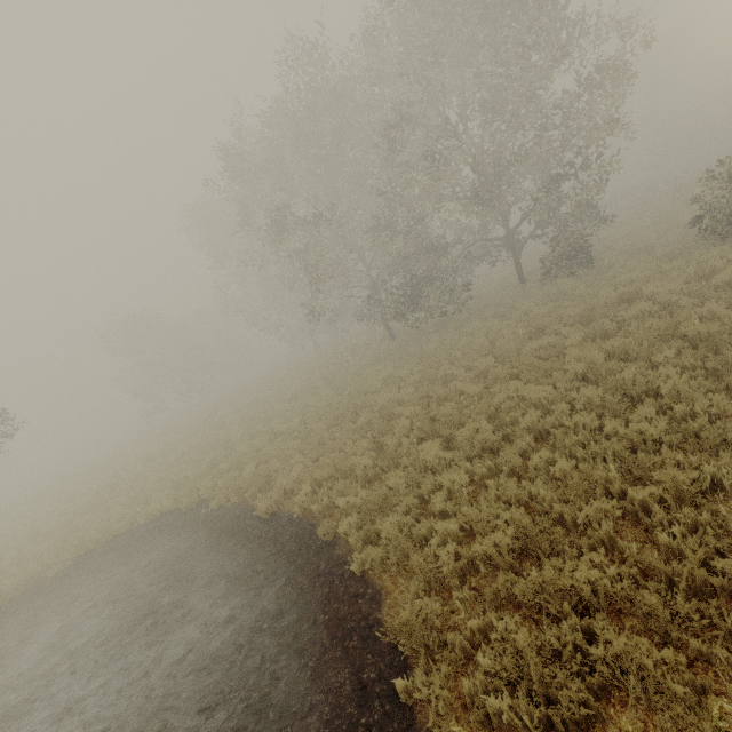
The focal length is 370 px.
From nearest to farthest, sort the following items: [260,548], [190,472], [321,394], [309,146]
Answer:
1. [260,548]
2. [190,472]
3. [321,394]
4. [309,146]

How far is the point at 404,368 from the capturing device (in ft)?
53.1

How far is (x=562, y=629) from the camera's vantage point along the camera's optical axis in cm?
383

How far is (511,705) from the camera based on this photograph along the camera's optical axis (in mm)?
3436

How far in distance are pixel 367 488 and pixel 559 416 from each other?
4.48 metres

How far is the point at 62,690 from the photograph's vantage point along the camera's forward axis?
7055 millimetres

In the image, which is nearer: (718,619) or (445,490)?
(718,619)

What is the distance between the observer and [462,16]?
15.2m

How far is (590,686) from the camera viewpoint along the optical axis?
3375 millimetres

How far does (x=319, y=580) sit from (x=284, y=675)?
5.15ft

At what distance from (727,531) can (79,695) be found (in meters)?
10.6

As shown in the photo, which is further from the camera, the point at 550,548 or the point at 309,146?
the point at 309,146

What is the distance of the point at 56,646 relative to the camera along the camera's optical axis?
8555 millimetres

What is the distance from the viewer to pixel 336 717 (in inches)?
171

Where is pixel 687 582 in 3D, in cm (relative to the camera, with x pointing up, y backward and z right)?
(-225, -379, 334)

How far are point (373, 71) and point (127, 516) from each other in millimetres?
22672

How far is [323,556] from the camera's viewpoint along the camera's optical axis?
724 centimetres

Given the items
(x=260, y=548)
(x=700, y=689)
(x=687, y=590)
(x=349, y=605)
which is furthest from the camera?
(x=260, y=548)

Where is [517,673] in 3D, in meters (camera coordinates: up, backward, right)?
(-2.97, -3.54, 1.47)

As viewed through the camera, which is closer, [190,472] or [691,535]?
[691,535]
